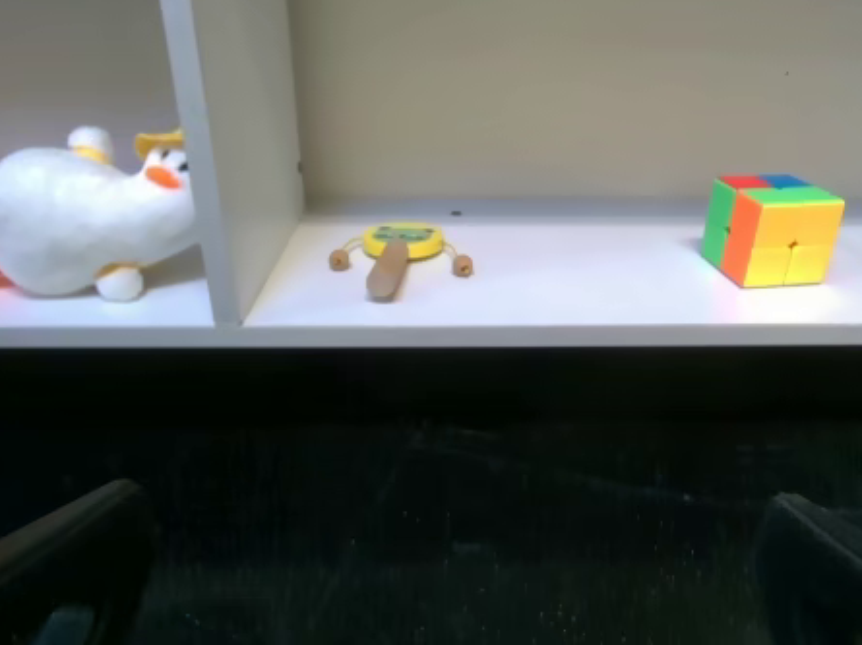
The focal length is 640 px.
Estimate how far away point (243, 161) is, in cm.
31.5
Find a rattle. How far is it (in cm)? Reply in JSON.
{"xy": [407, 241], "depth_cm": 38.9}
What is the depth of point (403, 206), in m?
0.472
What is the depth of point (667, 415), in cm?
38.7
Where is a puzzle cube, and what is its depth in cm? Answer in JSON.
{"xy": [773, 217], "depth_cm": 33.2}
